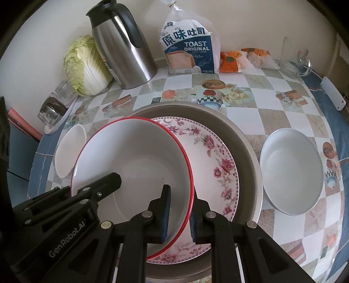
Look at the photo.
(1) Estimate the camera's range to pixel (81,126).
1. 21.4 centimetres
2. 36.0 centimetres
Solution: 1
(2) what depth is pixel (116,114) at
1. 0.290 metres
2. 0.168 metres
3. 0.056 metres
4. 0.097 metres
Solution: 1
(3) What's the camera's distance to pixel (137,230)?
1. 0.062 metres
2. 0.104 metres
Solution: 1
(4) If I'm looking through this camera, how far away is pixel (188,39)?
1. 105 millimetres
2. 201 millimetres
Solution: 2
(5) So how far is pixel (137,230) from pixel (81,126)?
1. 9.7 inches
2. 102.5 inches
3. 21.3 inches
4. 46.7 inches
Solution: 1
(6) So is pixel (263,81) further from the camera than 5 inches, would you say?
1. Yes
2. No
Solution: 1
